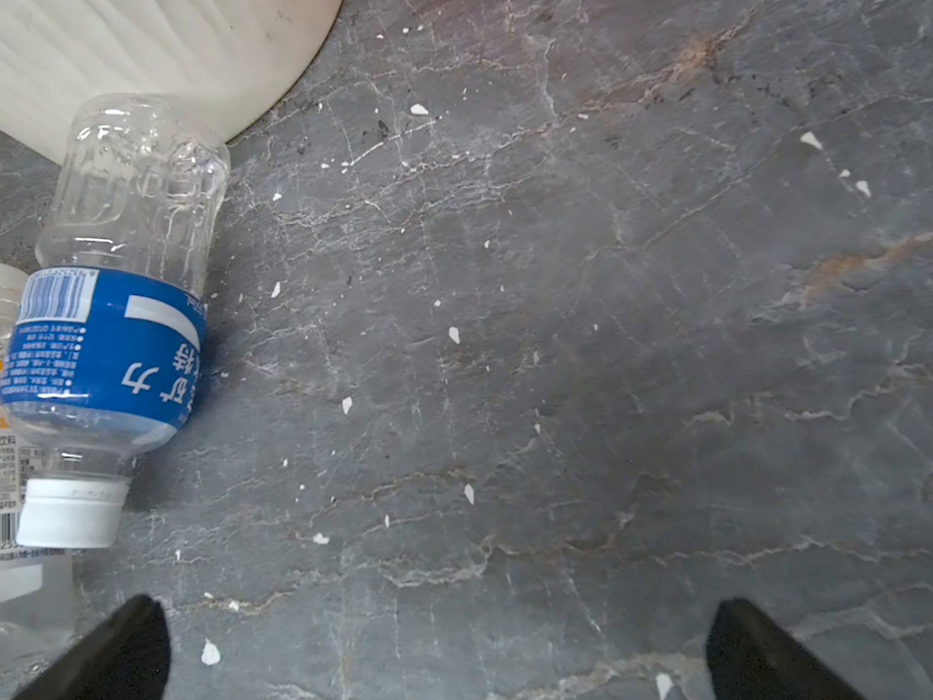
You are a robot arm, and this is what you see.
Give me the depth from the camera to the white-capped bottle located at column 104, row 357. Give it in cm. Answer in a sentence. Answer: The white-capped bottle located at column 104, row 357 lies at roughly 19.0 centimetres from the camera.
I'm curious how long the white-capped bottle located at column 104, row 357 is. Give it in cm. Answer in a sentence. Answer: The longest measurement of the white-capped bottle located at column 104, row 357 is around 16.8 centimetres.
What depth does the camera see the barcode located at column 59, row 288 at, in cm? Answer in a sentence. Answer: Along the camera's viewing axis, the barcode located at column 59, row 288 is 19.4 centimetres out.
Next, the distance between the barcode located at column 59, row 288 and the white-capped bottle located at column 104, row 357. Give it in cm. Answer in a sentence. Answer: The barcode located at column 59, row 288 and the white-capped bottle located at column 104, row 357 are 2.9 centimetres apart.
